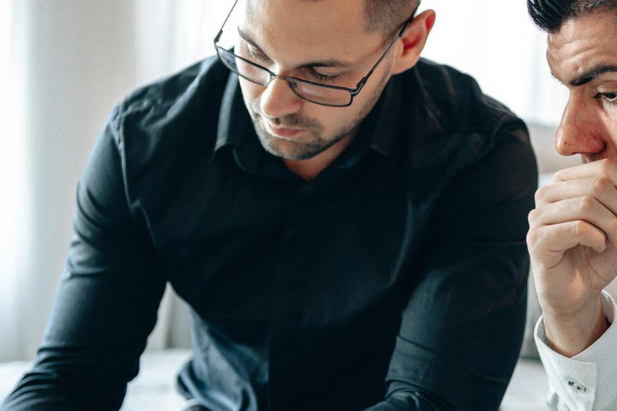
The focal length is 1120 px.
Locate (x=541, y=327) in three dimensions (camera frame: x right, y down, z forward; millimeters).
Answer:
(254, 133, 1195)

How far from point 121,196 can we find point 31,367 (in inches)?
10.1

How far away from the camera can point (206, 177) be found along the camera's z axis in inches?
58.9

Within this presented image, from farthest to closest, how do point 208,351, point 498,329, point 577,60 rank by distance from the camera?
point 208,351 > point 498,329 > point 577,60

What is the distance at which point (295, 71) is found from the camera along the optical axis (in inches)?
53.0

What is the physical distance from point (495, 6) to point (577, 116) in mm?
2302

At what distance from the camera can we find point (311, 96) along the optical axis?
1.36m

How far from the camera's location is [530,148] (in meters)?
1.50

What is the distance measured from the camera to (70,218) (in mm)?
2683

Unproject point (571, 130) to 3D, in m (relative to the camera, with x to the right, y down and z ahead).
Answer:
(0.26, -0.08, 1.11)

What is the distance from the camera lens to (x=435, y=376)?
4.18 feet

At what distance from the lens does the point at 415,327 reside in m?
1.32

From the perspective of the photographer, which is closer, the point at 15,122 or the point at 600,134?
the point at 600,134

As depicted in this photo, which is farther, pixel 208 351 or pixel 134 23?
pixel 134 23

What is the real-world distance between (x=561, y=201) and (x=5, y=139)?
5.89ft

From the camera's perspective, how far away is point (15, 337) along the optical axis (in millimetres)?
2694

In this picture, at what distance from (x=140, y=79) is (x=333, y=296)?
1.43 meters

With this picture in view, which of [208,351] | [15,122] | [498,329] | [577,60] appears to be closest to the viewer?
[577,60]

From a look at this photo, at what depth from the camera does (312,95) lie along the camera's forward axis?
1362 millimetres

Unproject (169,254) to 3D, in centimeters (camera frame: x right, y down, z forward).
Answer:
(-18, 7, 150)

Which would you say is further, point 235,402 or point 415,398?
point 235,402

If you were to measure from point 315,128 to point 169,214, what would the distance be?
0.24 meters

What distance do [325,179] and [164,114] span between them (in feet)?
0.82
